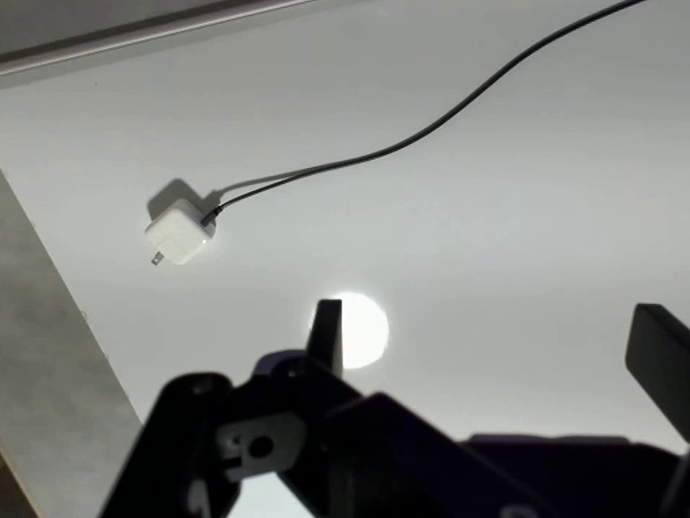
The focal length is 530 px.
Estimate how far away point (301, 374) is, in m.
0.113
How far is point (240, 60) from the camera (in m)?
0.443
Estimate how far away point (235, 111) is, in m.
0.458
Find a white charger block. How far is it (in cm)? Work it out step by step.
Location: (177, 232)
Edge pixels: (156, 217), (194, 254)
Span in the image = √((194 - 156)² + (254 - 217)²) = 53 px
True span ≈ 4.5 cm
Depth = focal length · true span / span in the image = 530 · 4.5 / 53 = 45.0 cm
